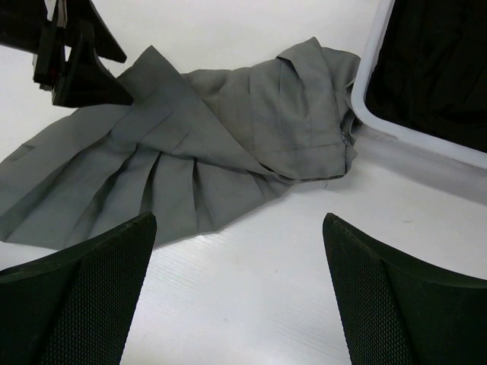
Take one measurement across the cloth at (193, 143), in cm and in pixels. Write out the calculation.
Real span ≈ 48.0 cm
Edges: (13, 153), (351, 135)
Span in pixels = sqrt((351 - 13)^2 + (153 - 135)^2) = 338 px
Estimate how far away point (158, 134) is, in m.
0.399
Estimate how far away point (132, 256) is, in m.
0.119
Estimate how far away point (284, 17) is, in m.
0.494
